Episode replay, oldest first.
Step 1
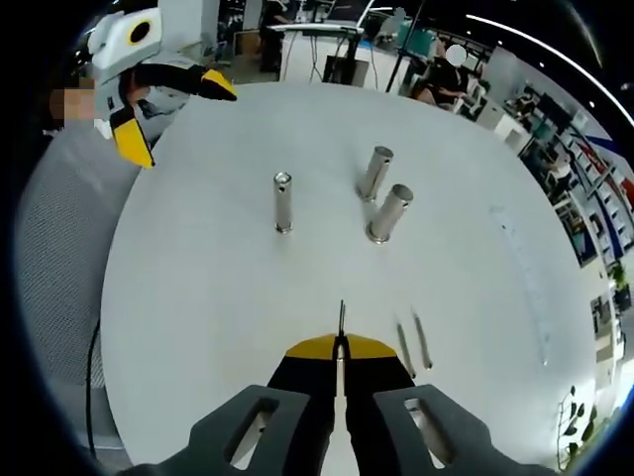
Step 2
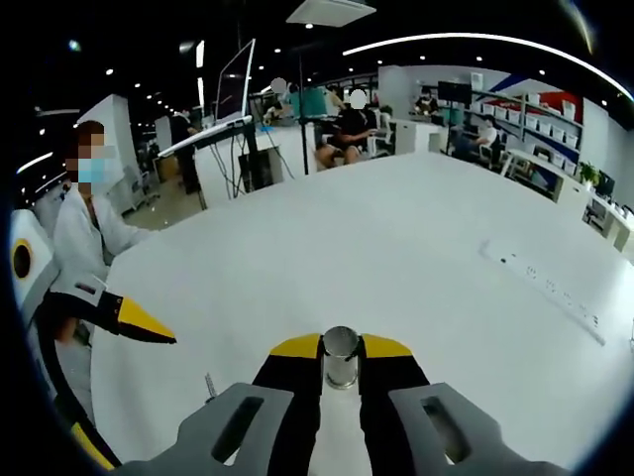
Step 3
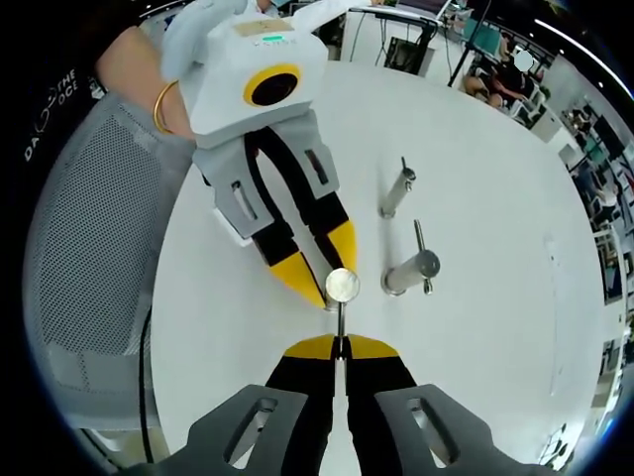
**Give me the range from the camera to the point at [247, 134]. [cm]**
11.0

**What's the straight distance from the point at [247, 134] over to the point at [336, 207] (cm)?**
7.6

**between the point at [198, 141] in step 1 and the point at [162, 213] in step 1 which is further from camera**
point at [198, 141] in step 1

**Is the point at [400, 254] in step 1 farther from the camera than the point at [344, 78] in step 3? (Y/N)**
N.

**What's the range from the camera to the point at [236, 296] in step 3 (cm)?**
17.0

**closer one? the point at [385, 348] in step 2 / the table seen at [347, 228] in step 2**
point at [385, 348] in step 2

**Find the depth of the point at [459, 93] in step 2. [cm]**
234.8

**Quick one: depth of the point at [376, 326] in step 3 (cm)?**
17.0

